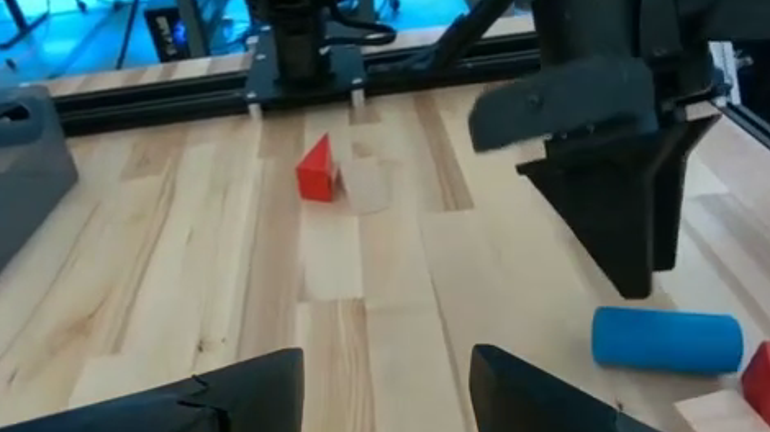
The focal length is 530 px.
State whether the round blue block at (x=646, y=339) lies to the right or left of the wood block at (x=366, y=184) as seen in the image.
right

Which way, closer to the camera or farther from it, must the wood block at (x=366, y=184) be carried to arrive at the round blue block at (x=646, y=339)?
closer

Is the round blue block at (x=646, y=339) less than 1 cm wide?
no

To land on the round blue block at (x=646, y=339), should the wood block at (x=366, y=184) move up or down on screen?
down

